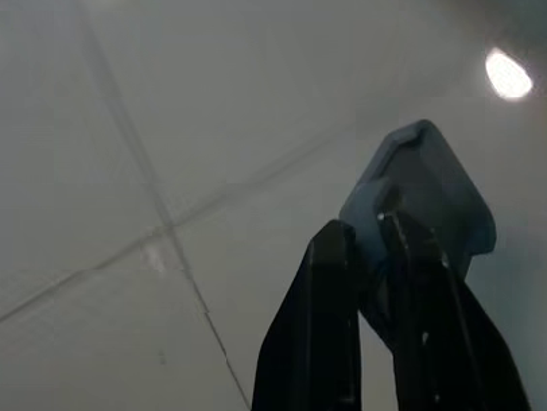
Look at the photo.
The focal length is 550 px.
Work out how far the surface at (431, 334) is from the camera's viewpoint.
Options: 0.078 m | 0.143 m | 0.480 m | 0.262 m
0.078 m
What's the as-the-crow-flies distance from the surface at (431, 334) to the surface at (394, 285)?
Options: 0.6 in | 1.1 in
0.6 in
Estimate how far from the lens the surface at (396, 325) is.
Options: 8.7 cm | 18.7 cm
8.7 cm
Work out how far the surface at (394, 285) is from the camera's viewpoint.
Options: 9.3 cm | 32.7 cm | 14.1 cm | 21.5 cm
9.3 cm
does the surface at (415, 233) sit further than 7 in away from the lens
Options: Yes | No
No
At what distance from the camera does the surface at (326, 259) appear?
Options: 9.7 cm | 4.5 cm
9.7 cm
